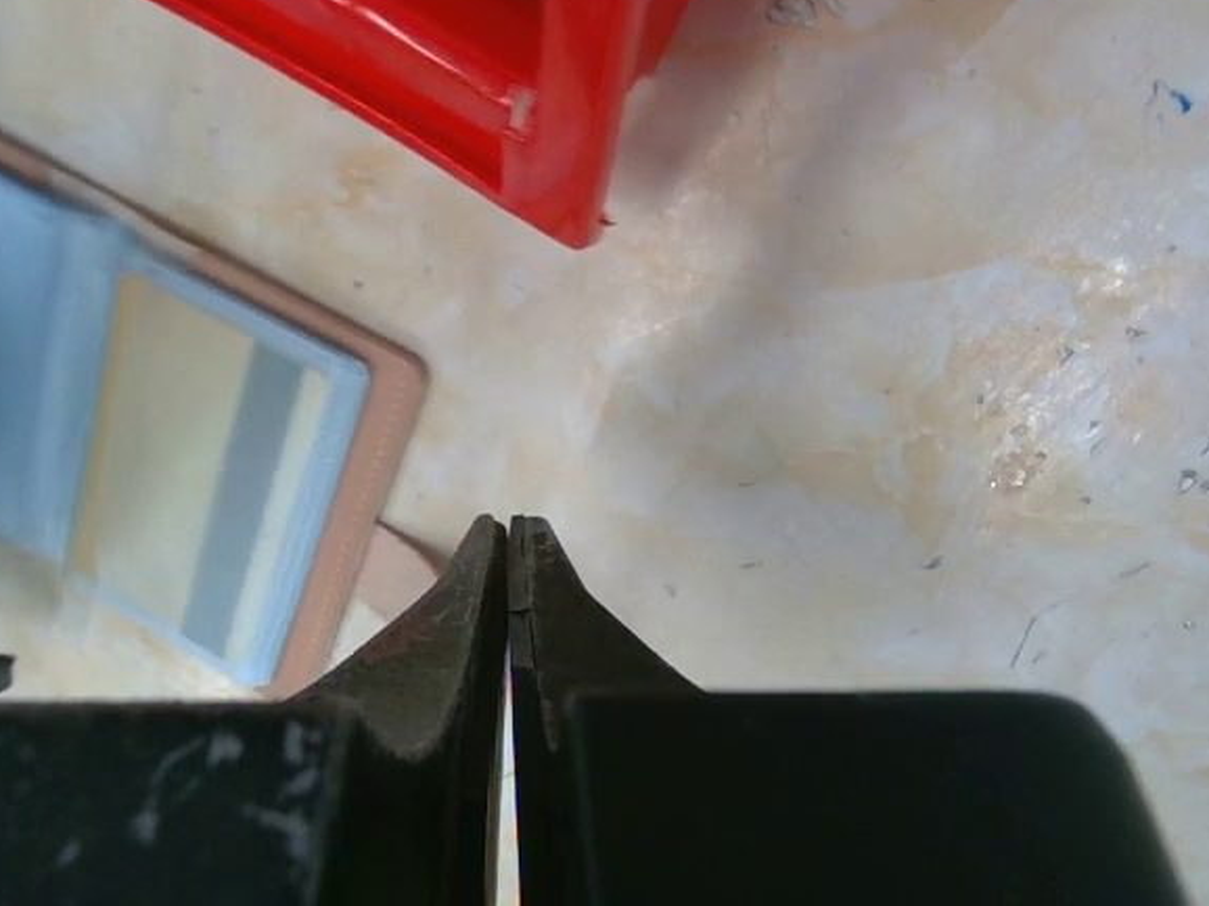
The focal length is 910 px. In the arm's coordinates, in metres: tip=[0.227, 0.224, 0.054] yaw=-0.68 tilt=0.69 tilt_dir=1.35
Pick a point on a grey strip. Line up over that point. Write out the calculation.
Grey strip: pixel (275, 373)
Where the gripper would land: (582, 465)
Error right in the image ≈ -0.068 m
Error up in the image ≈ 0.014 m
Image right, in the arm's axes = (cos(yaw), sin(yaw)) = (cos(-0.68), sin(-0.68)) = (0.778, -0.629)
Image up, in the arm's axes = (-sin(yaw), cos(yaw)) = (0.629, 0.778)
Move = error right * image right + error up * image up = -0.068 * (0.778, -0.629) + 0.014 * (0.629, 0.778) = (-0.044, 0.054) m
New position = tip + move = (0.227, 0.224) + (-0.044, 0.054) = (0.183, 0.278) m
Length of the move = sqrt((-0.044)^2 + 0.054^2) = 0.070 m
Lined up to begin with (within 0.02 m)? 0.070 >= 0.02, so no
